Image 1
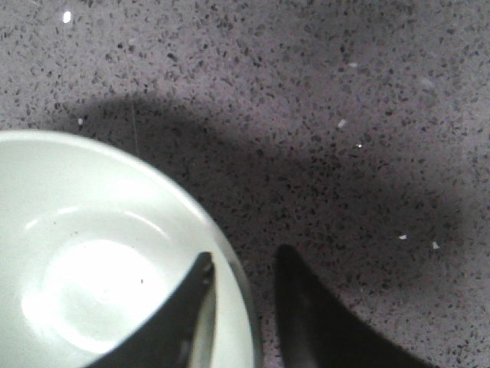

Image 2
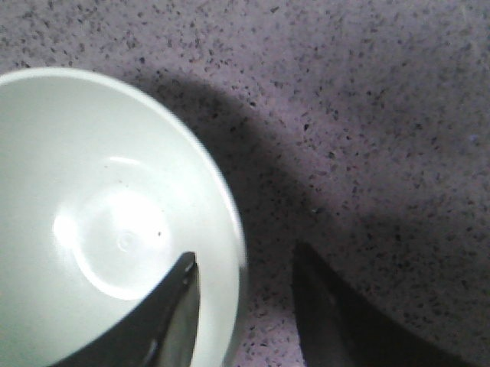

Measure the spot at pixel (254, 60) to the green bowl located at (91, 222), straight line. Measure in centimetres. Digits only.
10.7
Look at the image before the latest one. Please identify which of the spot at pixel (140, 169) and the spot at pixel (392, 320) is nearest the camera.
spot at pixel (140, 169)
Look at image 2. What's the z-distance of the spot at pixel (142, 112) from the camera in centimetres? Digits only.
13.4
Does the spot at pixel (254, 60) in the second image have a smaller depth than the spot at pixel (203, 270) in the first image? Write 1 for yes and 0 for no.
0
